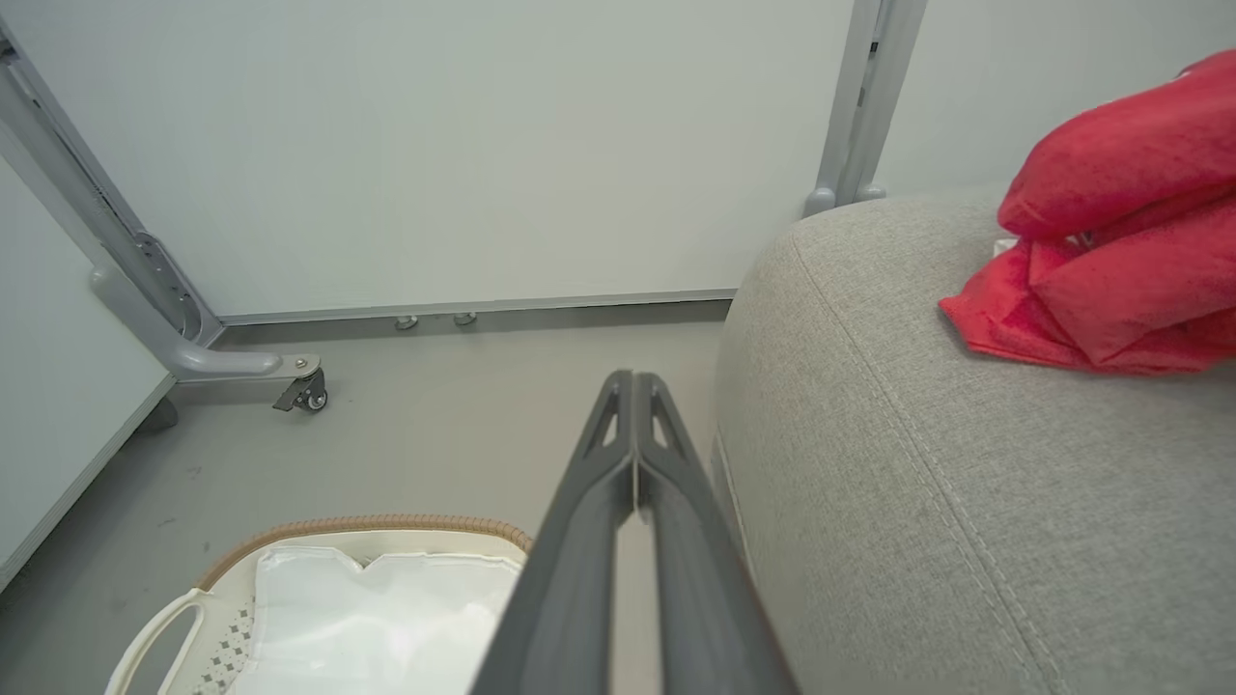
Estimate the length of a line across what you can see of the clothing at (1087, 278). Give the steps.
Real span ≈ 12.1 cm
Opposite edges: (1087, 111), (1087, 371)
Apparent span = 371 - 111 = 260 px
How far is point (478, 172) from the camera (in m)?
0.615
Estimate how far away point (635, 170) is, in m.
0.618
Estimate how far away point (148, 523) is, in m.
0.575
